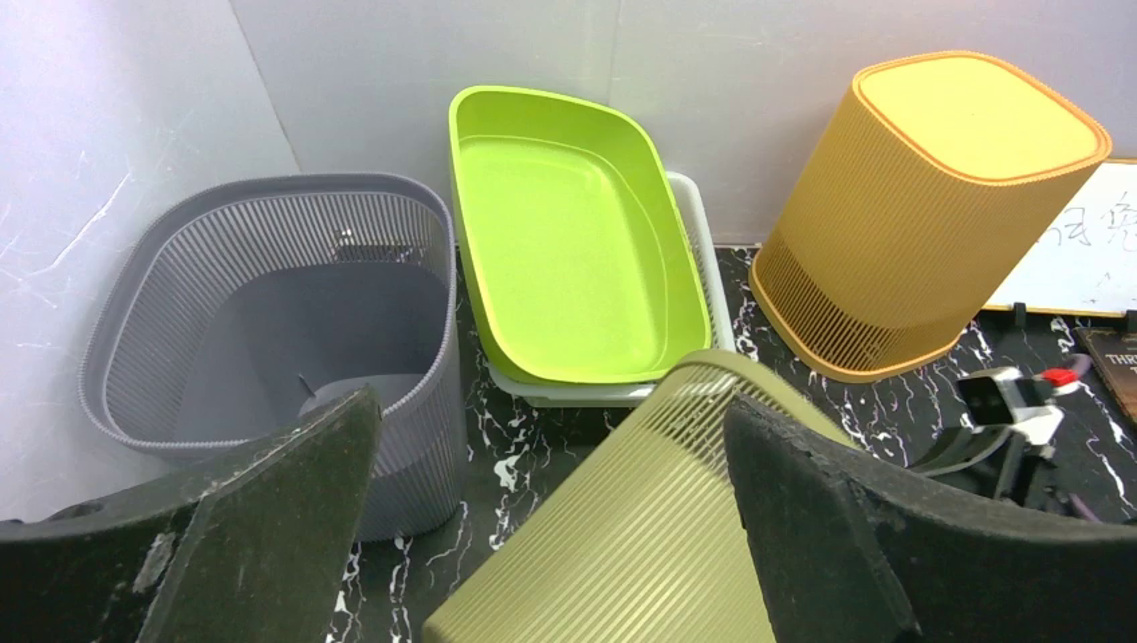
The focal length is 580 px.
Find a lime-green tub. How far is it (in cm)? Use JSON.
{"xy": [578, 261], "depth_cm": 70.9}
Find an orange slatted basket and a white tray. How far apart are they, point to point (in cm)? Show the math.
Orange slatted basket: pixel (958, 153), depth ≈ 51.8 cm
White tray: pixel (546, 395), depth ≈ 56.2 cm
Offset across the image ≈ 43.5 cm
Depth offset = 56.2 − 51.8 = 4.4 cm
Total distance = √(offset across the image² + depth offset²) = √(43.5² + 4.4²) = 43.7 cm
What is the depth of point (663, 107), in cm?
71.5
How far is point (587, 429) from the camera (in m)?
0.682
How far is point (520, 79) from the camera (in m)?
0.685
